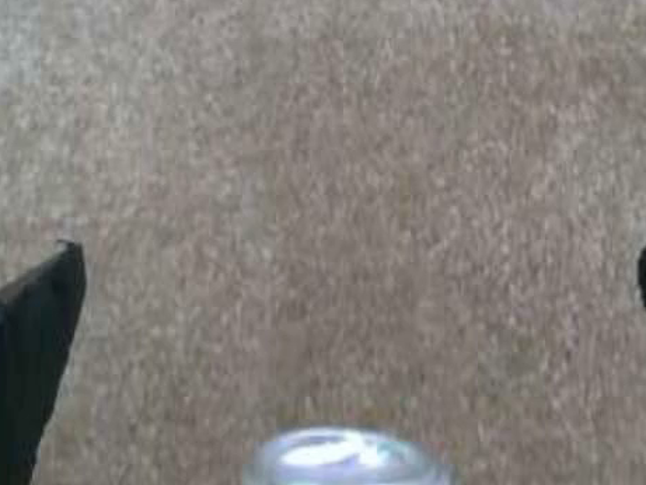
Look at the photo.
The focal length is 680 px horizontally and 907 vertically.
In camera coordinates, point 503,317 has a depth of 0.204 meters.
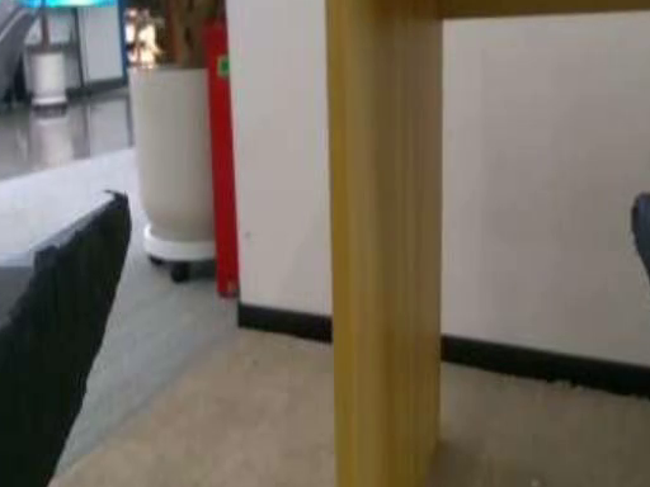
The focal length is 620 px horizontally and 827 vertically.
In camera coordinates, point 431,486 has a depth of 0.972 meters.
